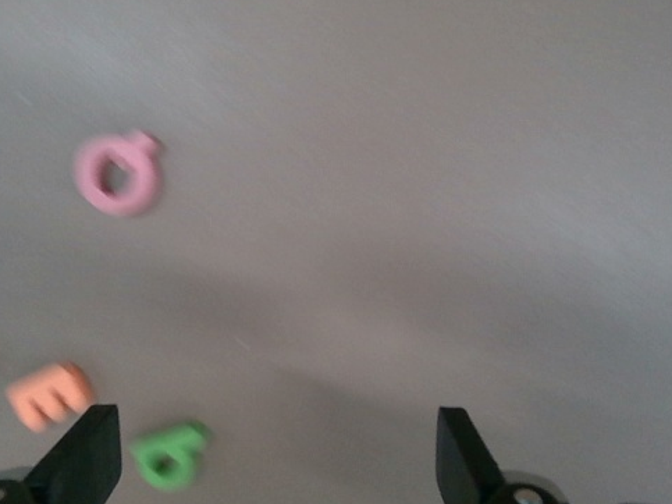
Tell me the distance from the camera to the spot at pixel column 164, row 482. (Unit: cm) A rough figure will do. 25 cm.
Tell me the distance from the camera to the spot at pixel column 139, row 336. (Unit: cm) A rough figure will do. 24 cm.
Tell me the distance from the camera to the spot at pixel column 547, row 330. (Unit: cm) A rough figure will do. 24 cm.
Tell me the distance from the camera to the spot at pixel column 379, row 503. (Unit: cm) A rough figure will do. 26 cm.
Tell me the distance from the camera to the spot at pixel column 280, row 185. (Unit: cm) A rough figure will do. 23 cm.
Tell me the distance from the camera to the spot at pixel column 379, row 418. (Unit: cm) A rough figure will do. 25 cm.
